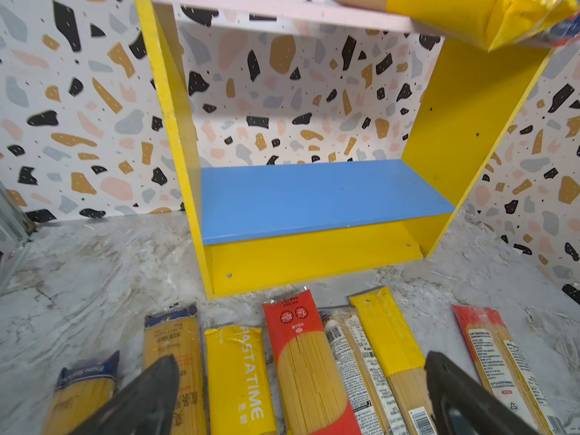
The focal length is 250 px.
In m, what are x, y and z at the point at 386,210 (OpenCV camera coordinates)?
(0.184, -0.011, 0.462)

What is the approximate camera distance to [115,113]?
1.668 feet

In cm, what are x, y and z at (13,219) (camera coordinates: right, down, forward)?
(-57.5, 0.4, 54.9)

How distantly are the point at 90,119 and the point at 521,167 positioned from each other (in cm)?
103.7

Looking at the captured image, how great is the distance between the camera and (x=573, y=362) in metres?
0.406

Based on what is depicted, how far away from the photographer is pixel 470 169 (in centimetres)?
45.1

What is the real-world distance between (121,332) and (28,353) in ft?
0.396

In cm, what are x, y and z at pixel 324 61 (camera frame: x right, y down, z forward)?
(7.8, -31.8, 55.3)

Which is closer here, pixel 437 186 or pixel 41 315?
pixel 41 315

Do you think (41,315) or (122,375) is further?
(41,315)

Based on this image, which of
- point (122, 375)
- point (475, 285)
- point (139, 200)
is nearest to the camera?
point (122, 375)

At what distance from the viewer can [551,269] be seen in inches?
23.54

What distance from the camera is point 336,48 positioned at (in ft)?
1.788

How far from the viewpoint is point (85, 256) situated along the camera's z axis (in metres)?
0.513

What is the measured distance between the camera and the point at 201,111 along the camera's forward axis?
21.62 inches

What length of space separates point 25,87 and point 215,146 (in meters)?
0.312

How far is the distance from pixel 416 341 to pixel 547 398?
21.9cm

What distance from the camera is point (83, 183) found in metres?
0.568

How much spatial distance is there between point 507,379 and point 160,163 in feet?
2.492

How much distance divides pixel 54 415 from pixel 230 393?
0.672 feet

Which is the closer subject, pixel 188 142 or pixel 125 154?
pixel 188 142

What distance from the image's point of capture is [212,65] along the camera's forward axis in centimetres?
50.7

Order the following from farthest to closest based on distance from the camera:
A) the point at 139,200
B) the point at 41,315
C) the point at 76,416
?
the point at 139,200 > the point at 41,315 > the point at 76,416
